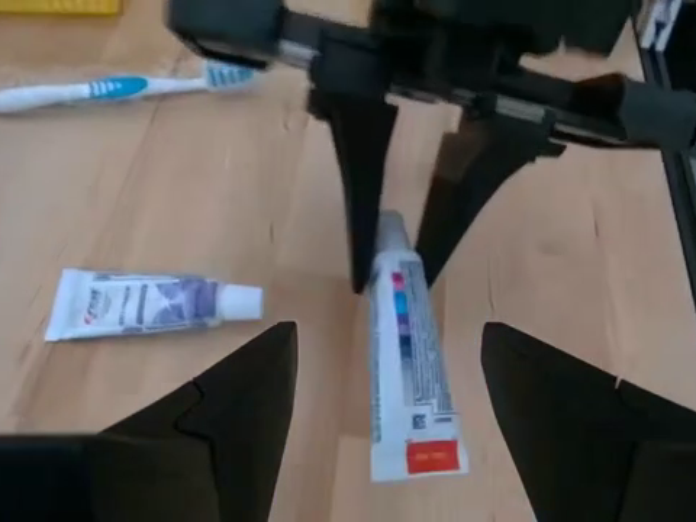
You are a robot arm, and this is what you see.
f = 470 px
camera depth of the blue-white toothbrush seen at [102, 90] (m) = 0.273
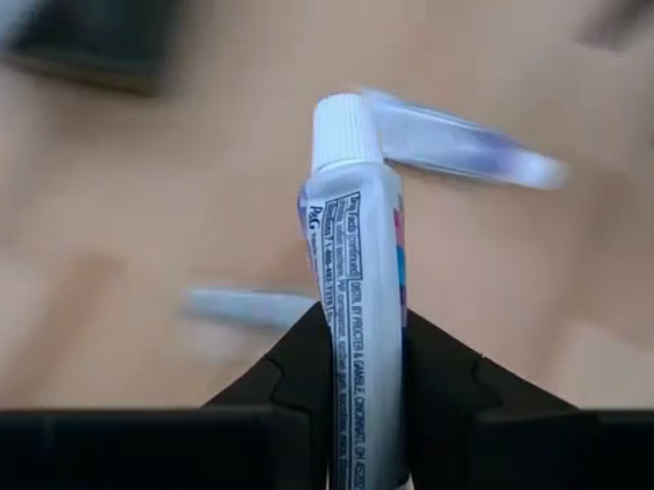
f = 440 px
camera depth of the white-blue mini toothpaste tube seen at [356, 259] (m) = 0.086
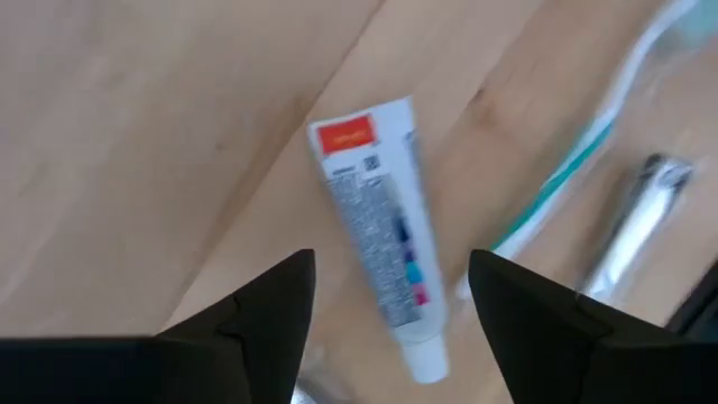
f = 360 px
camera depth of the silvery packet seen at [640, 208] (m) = 0.143
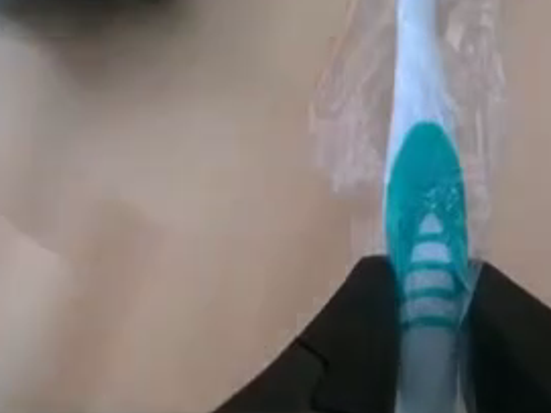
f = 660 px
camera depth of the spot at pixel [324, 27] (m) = 0.230
